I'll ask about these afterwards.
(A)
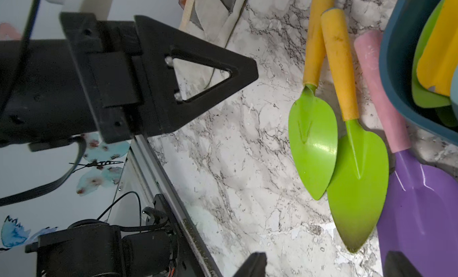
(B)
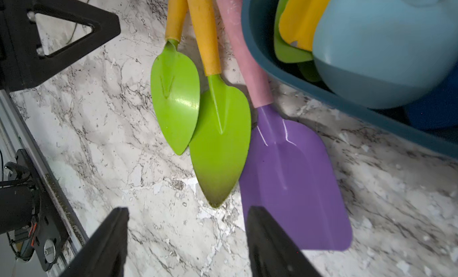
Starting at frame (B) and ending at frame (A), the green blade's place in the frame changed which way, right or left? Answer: Right
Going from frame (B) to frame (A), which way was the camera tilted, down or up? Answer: Up
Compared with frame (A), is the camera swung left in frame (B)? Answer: No
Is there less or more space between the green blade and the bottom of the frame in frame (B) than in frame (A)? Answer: More
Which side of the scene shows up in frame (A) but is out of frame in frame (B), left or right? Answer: Left
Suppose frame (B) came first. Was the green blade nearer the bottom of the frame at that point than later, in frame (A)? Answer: No
